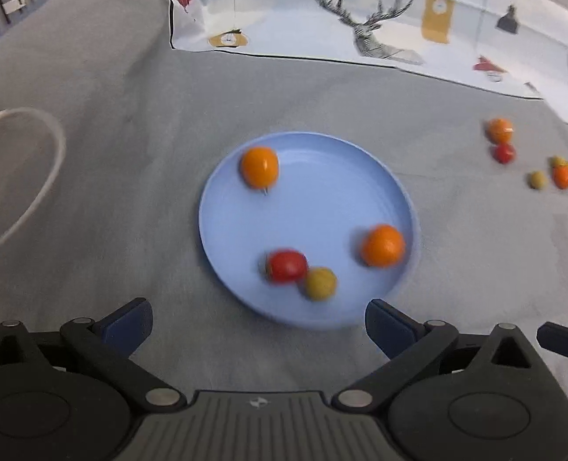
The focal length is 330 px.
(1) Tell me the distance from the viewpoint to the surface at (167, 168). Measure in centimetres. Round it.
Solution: 32
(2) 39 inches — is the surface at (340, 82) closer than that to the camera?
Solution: yes
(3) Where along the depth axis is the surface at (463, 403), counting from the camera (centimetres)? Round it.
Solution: 5
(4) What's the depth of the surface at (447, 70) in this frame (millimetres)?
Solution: 468
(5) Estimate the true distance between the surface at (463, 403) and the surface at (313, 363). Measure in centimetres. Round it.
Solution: 20
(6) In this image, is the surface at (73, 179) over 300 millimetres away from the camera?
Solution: no
